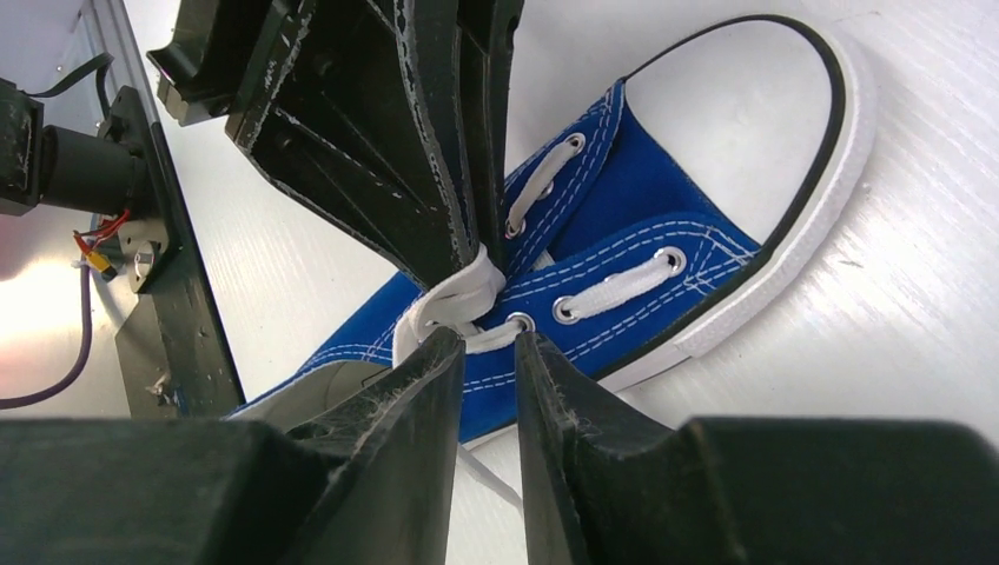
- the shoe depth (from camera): 15 cm.
